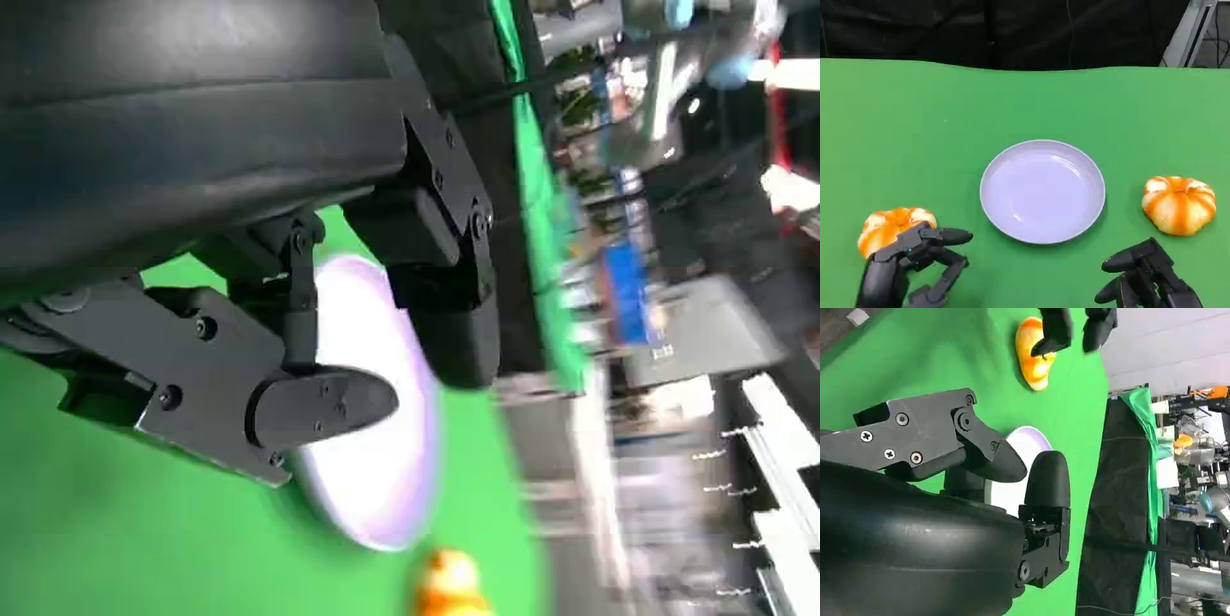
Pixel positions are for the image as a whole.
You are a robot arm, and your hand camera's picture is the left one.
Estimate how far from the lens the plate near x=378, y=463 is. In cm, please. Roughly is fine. It's 36cm away.
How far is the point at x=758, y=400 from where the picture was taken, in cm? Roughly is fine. Estimated at 367cm.
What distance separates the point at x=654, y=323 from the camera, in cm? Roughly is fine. Its depth is about 109cm.
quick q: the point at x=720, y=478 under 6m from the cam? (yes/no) Yes
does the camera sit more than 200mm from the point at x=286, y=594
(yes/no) Yes
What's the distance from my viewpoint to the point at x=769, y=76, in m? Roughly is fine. Around 4.52m.
